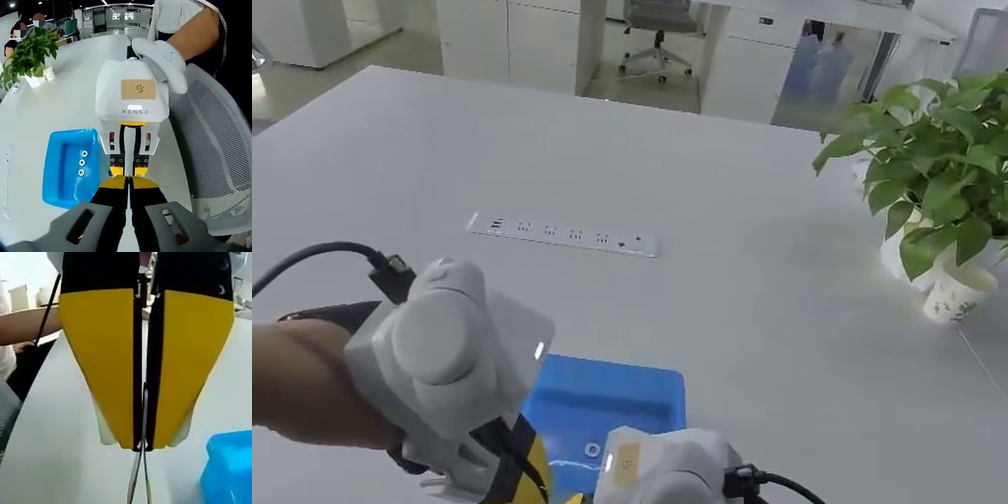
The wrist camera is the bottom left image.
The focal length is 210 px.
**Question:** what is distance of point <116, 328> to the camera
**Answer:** 5.3cm

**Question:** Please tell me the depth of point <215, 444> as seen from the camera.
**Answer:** 13.3cm

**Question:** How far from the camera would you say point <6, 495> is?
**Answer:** 14.7cm

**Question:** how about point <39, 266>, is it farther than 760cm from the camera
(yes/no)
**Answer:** No

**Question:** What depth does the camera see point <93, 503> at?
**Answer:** 14.6cm

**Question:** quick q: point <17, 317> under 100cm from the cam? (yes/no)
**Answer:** Yes

